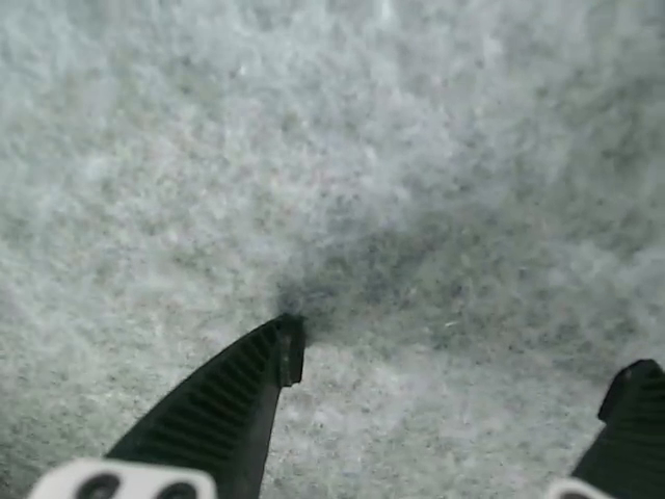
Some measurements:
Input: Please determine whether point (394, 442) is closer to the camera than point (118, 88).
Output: no
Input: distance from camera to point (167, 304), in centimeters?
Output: 11.1 centimetres
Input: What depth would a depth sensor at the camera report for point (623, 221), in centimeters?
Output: 9.1 centimetres
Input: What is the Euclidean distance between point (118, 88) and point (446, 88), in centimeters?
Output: 5.7 centimetres
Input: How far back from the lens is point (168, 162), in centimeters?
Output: 9.1 centimetres
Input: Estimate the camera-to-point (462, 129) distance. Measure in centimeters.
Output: 8.3 centimetres
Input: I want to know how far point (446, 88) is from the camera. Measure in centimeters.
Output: 8.0 centimetres
